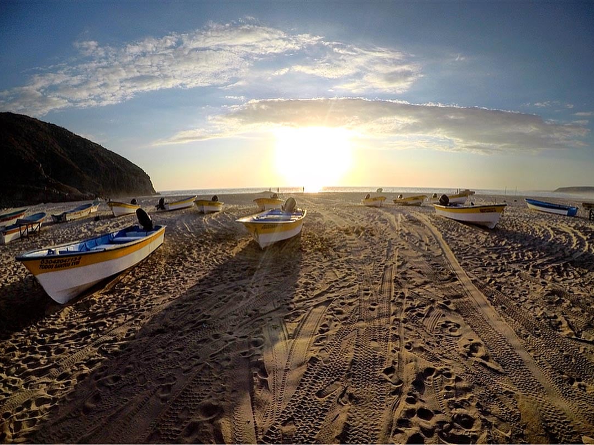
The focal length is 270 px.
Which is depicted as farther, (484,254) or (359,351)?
(484,254)

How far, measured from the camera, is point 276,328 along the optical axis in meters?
5.54

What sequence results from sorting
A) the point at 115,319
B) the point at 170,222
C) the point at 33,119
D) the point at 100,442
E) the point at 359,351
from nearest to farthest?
the point at 100,442 → the point at 359,351 → the point at 115,319 → the point at 170,222 → the point at 33,119

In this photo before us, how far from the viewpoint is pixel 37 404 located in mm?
3878

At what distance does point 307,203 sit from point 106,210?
71.2 ft

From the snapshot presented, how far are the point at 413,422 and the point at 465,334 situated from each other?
2.64m

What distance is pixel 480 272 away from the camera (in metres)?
8.56

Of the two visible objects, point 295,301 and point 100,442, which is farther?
point 295,301

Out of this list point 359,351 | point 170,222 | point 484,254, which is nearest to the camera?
point 359,351

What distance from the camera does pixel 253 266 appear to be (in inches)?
381

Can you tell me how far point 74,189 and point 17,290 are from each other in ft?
167

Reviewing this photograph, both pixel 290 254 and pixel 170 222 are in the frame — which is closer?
pixel 290 254

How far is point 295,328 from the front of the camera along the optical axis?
555 cm

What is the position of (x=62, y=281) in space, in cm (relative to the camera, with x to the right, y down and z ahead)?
(-592, 149, 688)

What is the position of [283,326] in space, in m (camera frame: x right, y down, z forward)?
(-0.28, 2.15, 5.63)

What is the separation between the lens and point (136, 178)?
65911 millimetres

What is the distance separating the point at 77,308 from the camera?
22.4ft

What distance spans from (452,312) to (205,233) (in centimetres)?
1236

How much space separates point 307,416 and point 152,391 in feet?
7.60

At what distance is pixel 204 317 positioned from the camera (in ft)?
20.3

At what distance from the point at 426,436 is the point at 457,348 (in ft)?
7.02

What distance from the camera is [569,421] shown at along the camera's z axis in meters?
3.38

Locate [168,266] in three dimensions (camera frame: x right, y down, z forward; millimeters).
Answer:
(-4692, 1609, 9948)
